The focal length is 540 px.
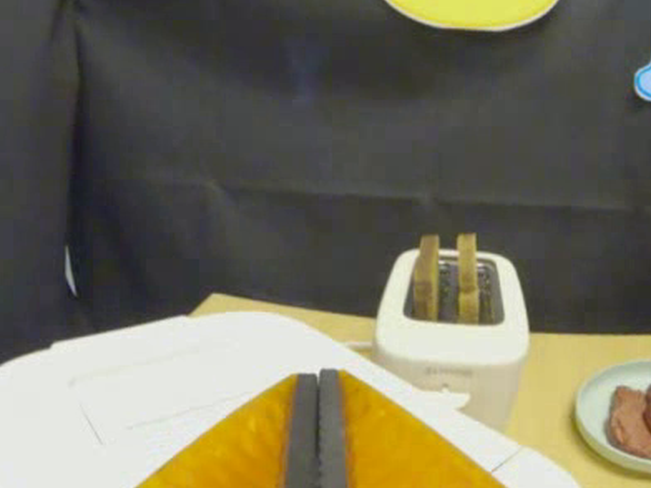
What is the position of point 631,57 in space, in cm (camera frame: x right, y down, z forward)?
(44.9, -28.2, 62.9)

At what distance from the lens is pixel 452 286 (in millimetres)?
525

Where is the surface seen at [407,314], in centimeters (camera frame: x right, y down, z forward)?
(7.8, 7.8, 50.0)

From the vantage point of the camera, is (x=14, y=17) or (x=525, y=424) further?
(x=14, y=17)

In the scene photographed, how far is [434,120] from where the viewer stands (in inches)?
29.11

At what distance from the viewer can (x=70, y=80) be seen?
0.852 meters

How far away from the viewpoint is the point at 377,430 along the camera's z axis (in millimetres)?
126

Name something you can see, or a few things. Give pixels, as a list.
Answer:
- cooker [148,405]

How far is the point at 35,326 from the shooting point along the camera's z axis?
90.1 centimetres

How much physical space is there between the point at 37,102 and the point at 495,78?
29.97 inches

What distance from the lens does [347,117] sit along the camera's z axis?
76.3 centimetres

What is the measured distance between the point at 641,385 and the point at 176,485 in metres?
0.639

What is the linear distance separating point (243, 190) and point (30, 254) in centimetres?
42.6

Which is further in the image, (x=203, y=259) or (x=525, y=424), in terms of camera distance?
(x=203, y=259)

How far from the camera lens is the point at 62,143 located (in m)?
0.877

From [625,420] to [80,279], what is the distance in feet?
3.183

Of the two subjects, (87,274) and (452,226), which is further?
(87,274)

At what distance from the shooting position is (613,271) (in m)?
0.747
